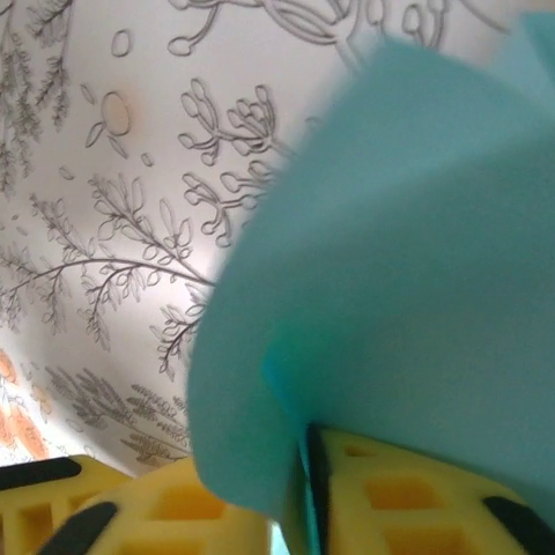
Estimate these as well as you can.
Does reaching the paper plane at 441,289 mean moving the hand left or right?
Pretty sure it's right.
